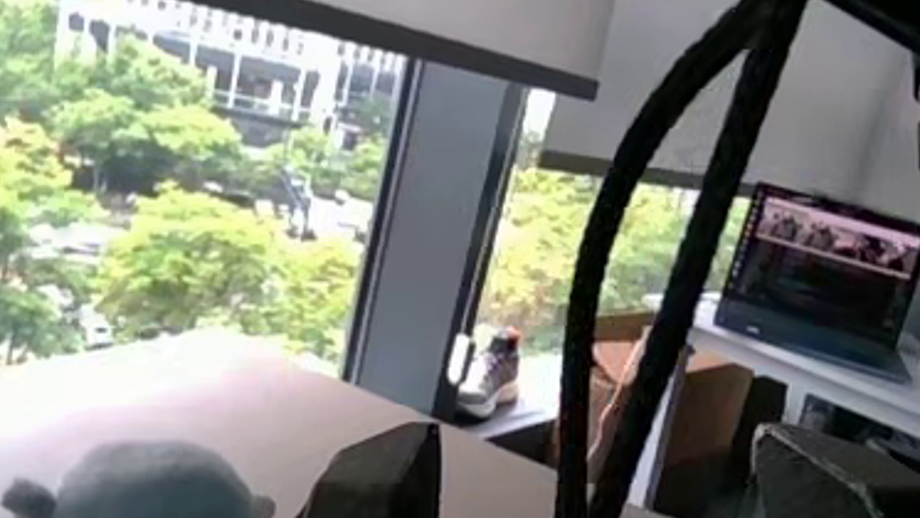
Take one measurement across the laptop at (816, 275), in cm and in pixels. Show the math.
Real span ≈ 18.6 cm
Opposite edges: (736, 252), (909, 303)
Span in the image = √((909 − 736)² + (303 − 252)²) = 180 px
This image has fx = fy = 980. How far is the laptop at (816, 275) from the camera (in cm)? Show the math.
Distance from the camera = focal length × real span / span in the image = 980 × 18.6 / 180 = 101.3 cm
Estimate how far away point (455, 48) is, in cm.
93.8
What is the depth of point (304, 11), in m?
0.79
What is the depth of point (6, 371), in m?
0.58
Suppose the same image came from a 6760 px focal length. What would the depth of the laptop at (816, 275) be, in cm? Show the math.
Distance from the camera = focal length × real span / span in the image = 6760 × 18.6 / 180 = 698.5 cm
